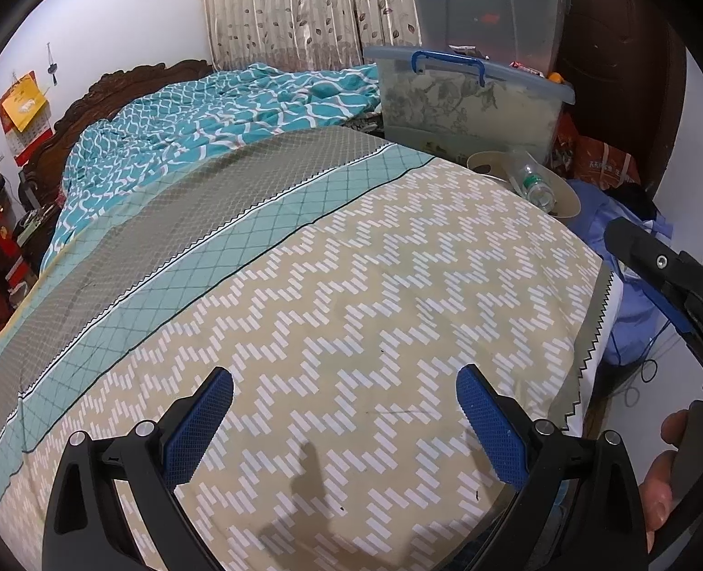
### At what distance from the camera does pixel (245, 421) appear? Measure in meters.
0.156 m

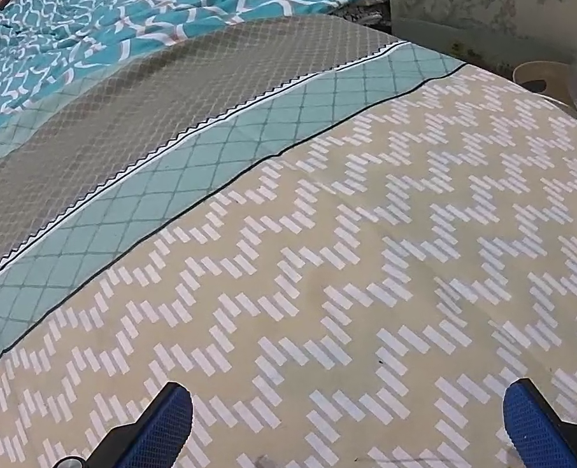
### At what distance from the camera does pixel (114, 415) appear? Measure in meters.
0.156 m

